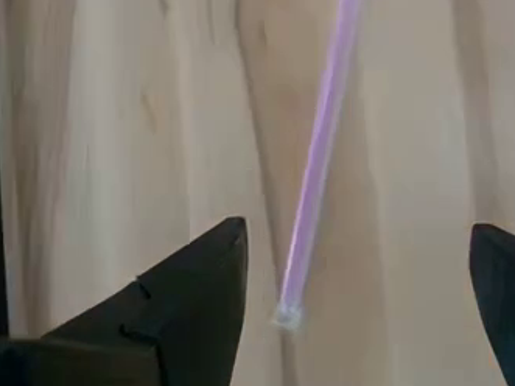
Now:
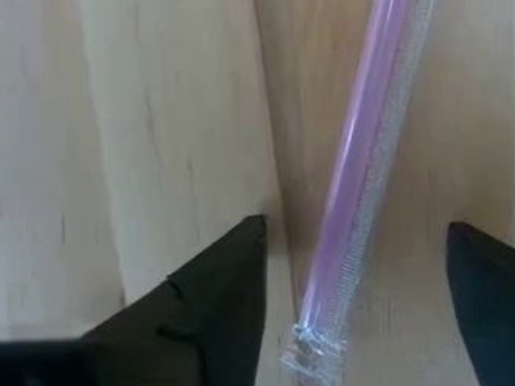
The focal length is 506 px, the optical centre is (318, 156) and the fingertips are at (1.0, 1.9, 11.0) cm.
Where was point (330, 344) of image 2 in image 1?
[295, 313]
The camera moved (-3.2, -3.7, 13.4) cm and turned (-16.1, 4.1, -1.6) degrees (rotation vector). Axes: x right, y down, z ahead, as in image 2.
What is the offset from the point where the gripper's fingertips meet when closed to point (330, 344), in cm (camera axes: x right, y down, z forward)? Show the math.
In image 1: (295, 313)
Lens distortion: small
Corrected for the turn = (295, 313) rotated by (16.1, -4.1, 1.6) degrees = (258, 165)
Parallax in y = 165 - 344 = -179 px
Pixels from centre = 165 - 156 = 9 px
Depth = (focal length * move down - pixels from centre * move ahead) / parallax = (506 * (-3.7) - 9 * 13.4) / (-179) = (-1872.2 - 120.6) / (-179) = -1992.8 / (-179) = 11.1 cm
Right of the camera = (x - centre x) * depth / focal length = (330 - 318) * 11.1 / 506 = 0.3 cm
Down from the camera = (y - centre y) * depth / focal length = (344 - 156) * 11.1 / 506 = 4.1 cm
Offset = (right, down, depth) - fingertips = (0.3, 4.1, 11.1) - (1.0, 1.9, 11.0) = (-0.7, 2.2, 0.1) cm
Would the fingertips close on that exact spot? no
